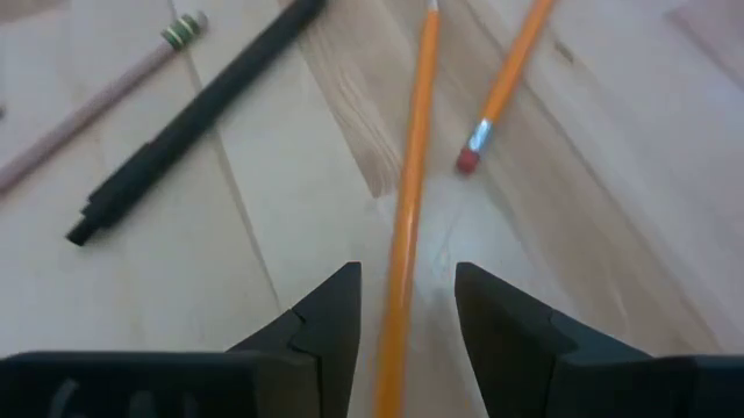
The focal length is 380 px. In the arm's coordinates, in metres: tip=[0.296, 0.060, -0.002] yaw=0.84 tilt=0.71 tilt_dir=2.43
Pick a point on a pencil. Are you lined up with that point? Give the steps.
Pencil: pixel (391, 372)
Where the gripper would land if lowered straight down: (407, 284)
Offset right in the image: about -0.005 m
Offset up in the image: about -0.026 m
Image right, in the arm's axes = (cos(yaw), sin(yaw)) = (cos(0.84), sin(0.84)) = (0.667, 0.745)
Image up, in the arm's axes = (-sin(yaw), cos(yaw)) = (-0.745, 0.667)
Move = offset right * image right + offset up * image up = -0.005 * (0.667, 0.745) + (-0.026) * (-0.745, 0.667) = (0.016, -0.021) m
New position = tip + move = (0.296, 0.060) + (0.016, -0.021) = (0.312, 0.039) m
Length of the move = sqrt(0.016^2 + (-0.021)^2) = 0.026 m
Lined up (within 0.02 m)? 0.026 >= 0.02, so no
